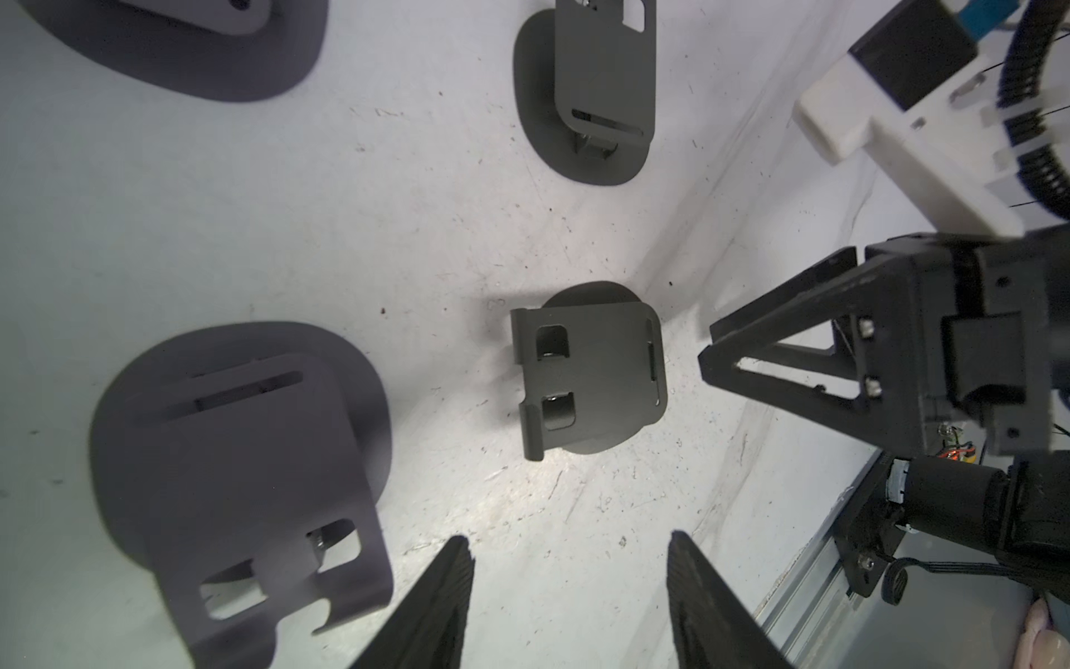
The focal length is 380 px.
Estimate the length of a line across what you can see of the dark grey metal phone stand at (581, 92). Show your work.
Physical span ≈ 6.9 cm
Opposite edges: (515, 92), (655, 92)
Span in pixels = 655 - 515 = 140 px
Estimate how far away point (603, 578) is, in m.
0.20
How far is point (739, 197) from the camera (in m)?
0.25
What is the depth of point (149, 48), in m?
0.12
